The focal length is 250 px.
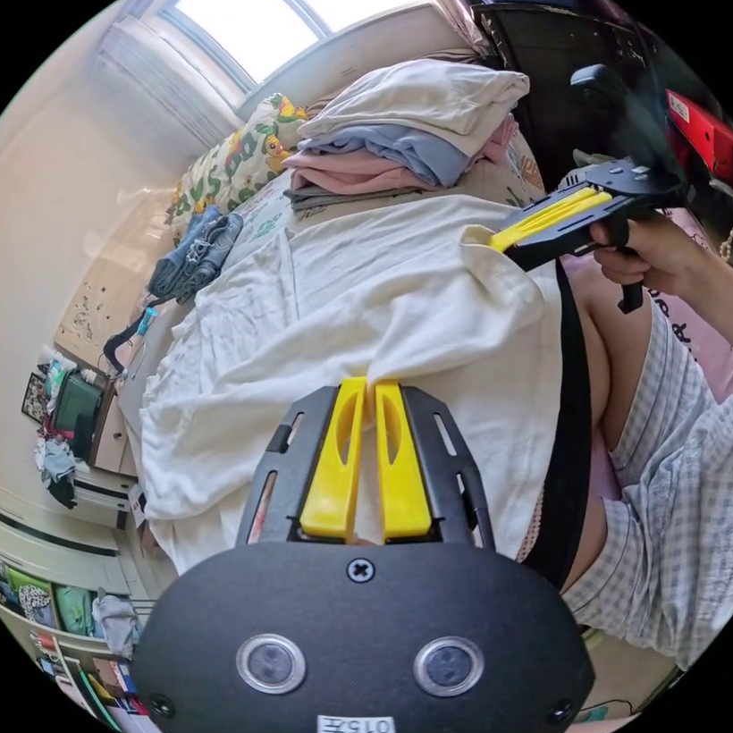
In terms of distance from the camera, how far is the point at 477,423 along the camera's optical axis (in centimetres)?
14.2

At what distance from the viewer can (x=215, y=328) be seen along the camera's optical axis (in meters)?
0.36

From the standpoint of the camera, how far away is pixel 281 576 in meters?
0.04

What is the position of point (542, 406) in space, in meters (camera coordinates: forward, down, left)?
(0.138, 0.025, -0.114)

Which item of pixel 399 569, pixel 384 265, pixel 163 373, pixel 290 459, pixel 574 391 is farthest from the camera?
pixel 163 373

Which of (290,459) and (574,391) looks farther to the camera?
(574,391)

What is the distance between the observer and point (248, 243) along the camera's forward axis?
1.810 feet

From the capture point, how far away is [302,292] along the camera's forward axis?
11.25 inches

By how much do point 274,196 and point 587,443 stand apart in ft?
2.96

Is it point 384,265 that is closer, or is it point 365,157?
point 384,265

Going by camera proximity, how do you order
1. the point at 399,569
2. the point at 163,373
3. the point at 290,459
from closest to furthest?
the point at 399,569 < the point at 290,459 < the point at 163,373

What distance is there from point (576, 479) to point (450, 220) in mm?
253

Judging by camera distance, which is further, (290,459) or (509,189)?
(509,189)

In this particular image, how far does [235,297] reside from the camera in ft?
1.24

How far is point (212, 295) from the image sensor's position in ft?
1.44

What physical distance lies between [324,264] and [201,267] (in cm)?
46.5

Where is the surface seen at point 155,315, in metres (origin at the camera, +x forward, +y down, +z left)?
(0.955, -0.254, 1.036)

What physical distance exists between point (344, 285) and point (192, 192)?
4.873 feet

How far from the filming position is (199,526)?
0.21 m

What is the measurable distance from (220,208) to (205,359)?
3.710 feet

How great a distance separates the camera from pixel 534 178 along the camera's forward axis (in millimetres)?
476

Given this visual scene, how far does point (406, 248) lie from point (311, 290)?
0.12 m

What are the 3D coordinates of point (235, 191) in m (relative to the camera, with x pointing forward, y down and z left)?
(0.940, -0.844, 0.630)
